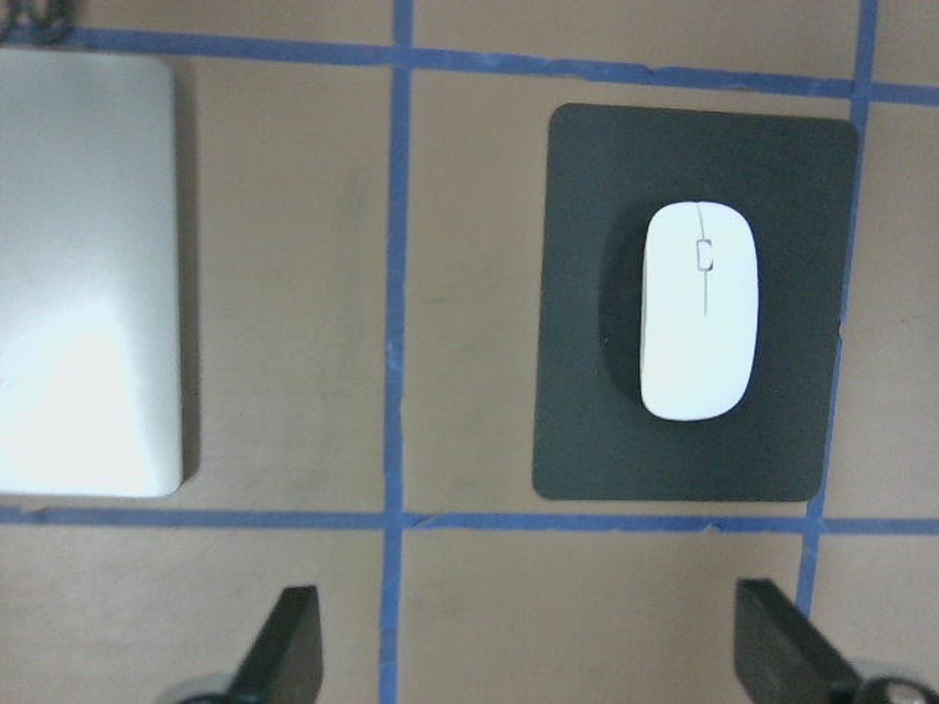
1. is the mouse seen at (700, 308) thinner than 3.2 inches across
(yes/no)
yes
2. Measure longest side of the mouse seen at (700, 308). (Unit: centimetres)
11.0 centimetres
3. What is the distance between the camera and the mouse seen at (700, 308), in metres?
0.336 metres
